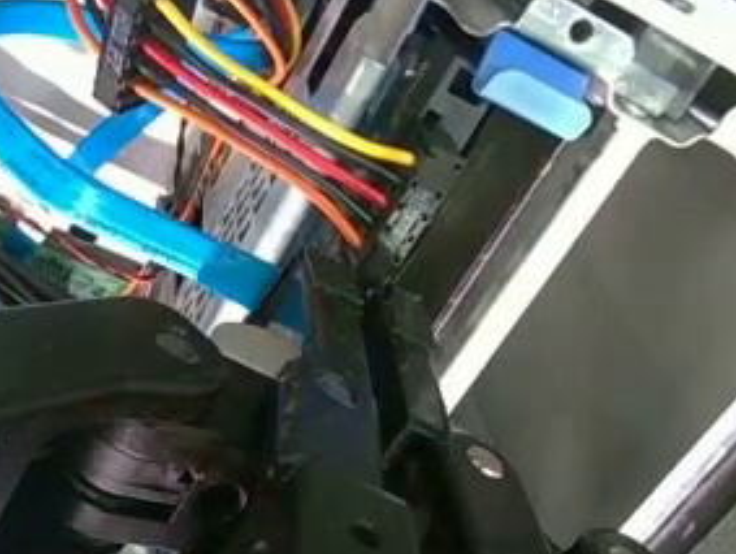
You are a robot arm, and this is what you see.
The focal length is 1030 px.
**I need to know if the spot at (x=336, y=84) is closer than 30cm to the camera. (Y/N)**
Y

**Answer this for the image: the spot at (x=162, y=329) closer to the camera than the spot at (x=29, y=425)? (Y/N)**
N

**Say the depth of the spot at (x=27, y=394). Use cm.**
9.2cm

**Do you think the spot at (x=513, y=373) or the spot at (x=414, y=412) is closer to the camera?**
the spot at (x=414, y=412)

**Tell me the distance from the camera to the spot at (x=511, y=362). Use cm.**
29.3cm

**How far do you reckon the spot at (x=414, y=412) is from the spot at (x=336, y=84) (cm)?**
6.1cm

